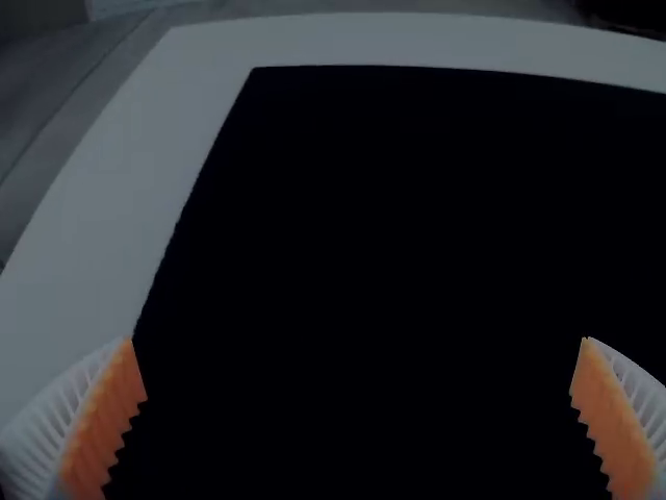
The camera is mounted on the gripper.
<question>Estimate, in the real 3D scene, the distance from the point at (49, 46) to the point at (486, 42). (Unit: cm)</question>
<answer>350.3</answer>
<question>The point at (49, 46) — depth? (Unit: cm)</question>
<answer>313.1</answer>
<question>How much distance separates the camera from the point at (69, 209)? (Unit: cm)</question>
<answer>55.7</answer>
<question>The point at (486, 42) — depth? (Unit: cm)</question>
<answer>82.4</answer>
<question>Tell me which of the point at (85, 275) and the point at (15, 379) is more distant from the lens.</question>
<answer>point at (85, 275)</answer>
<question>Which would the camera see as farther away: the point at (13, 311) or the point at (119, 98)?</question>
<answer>point at (119, 98)</answer>
